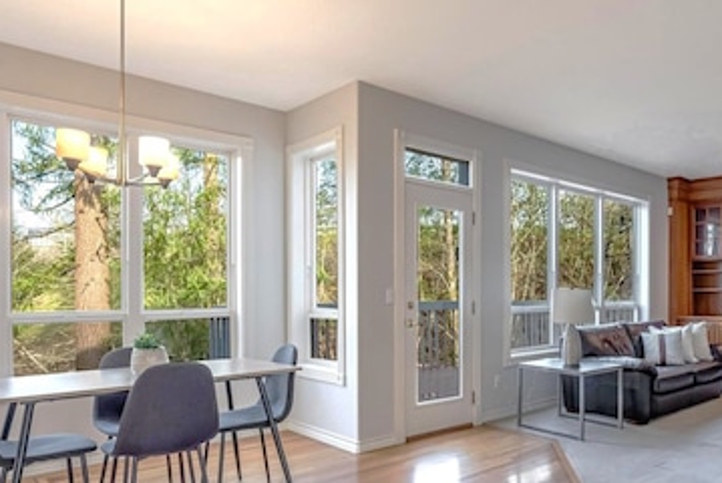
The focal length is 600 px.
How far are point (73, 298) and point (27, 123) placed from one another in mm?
1192

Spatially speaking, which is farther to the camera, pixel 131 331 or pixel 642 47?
pixel 131 331

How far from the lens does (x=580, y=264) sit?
6491mm

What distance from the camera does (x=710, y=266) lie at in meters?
7.69

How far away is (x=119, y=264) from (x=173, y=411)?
211 cm

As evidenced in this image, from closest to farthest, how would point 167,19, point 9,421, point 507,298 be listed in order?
point 9,421 < point 167,19 < point 507,298

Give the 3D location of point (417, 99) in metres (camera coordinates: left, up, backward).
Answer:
(-0.49, 1.13, -4.91)

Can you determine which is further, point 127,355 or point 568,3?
point 127,355

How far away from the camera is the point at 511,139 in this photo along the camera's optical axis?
18.5 feet

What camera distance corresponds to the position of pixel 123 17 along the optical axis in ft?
12.2

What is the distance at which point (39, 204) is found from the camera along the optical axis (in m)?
4.52

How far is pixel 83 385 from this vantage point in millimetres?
3033

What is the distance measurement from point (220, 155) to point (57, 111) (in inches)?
46.2

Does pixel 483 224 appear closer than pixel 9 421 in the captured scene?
No

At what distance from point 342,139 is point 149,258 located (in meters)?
1.70

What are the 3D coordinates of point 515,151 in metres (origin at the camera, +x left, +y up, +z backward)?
(-1.51, 0.86, -5.65)

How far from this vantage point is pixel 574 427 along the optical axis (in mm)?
4746

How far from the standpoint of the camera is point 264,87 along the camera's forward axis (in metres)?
4.90

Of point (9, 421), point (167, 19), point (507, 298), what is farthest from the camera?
point (507, 298)

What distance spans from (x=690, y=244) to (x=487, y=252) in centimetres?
422

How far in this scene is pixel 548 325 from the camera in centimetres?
604

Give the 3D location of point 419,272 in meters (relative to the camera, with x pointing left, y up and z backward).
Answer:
(-0.50, -0.26, -4.90)

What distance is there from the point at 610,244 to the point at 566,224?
3.05ft
